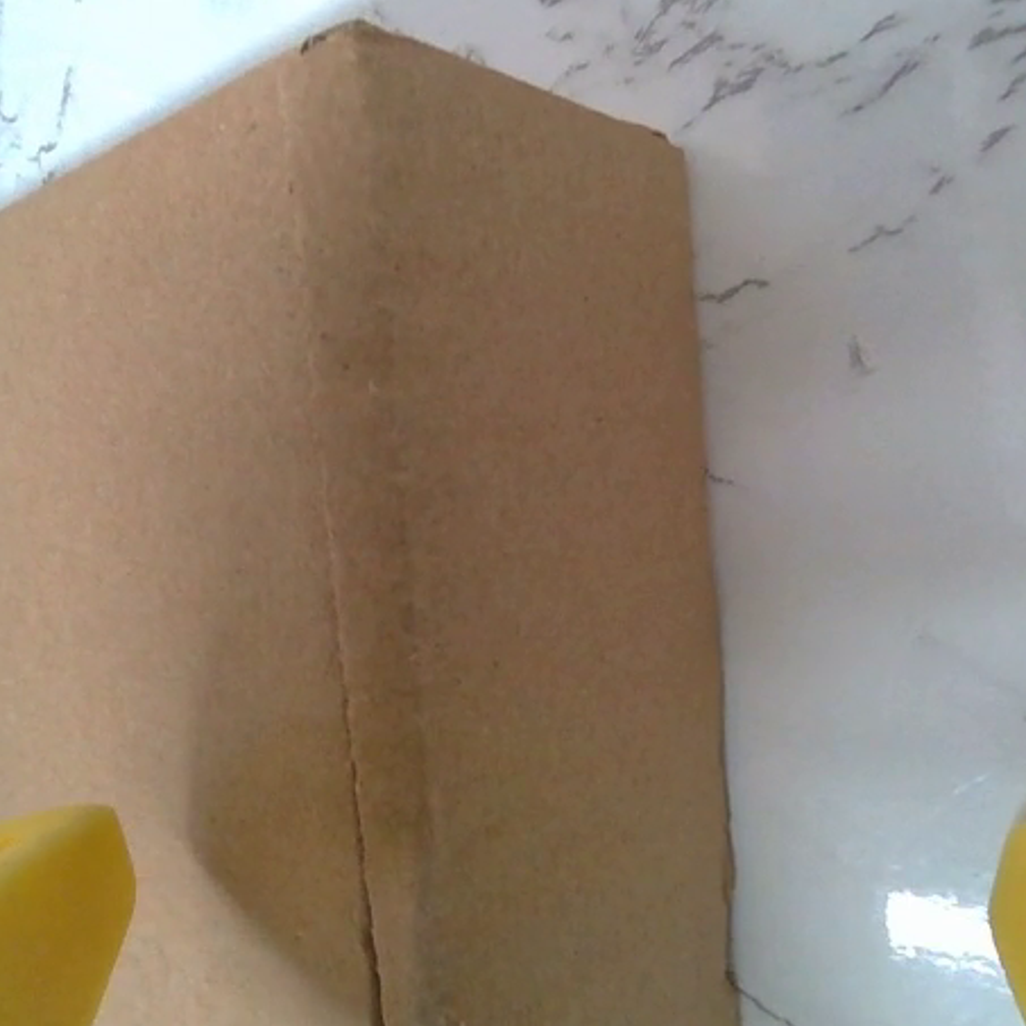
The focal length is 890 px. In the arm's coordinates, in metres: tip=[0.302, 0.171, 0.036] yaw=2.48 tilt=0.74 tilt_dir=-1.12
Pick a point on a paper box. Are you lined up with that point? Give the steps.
Paper box: pixel (109, 526)
Spot straight below the gripper: (566, 854)
Offset right in the picture ≈ -0.044 m
Offset up in the picture ≈ 0.033 m
Picture right, in the arm's axes = (cos(yaw), sin(yaw)) = (cos(2.48), sin(2.48)) = (-0.789, 0.614)
Picture up, in the arm's axes = (-sin(yaw), cos(yaw)) = (-0.614, -0.789)
Move = offset right × picture right + offset up × picture up = -0.044 × (-0.789, 0.614) + 0.033 × (-0.614, -0.789) = (0.014, -0.053) m
Target = tip + move = (0.302, 0.171) + (0.014, -0.053) = (0.316, 0.118) m
Distance to move = √(0.014² + (-0.053)²) = 0.055 m
Lined up (within 0.02 m)? 0.055 ≥ 0.02, so no
